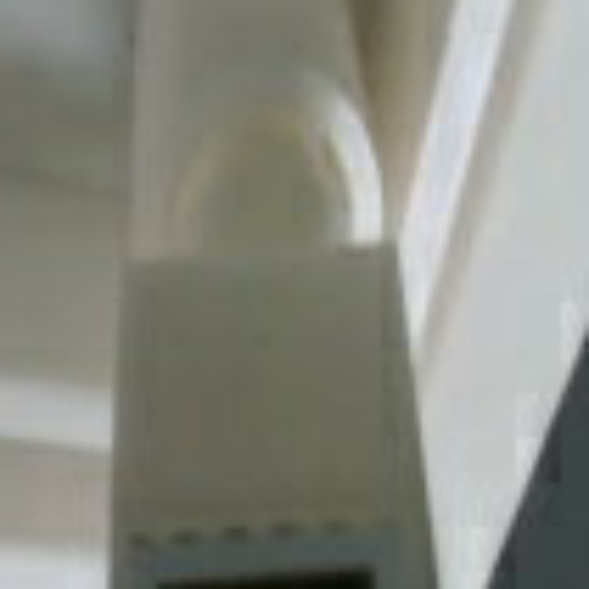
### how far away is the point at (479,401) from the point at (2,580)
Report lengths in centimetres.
7.3 cm.

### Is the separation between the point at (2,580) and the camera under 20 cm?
Yep.

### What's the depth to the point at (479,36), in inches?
4.2 in.

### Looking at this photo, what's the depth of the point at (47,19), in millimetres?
127 mm.

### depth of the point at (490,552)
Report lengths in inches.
5.8 in.

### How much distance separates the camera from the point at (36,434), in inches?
4.9 in.

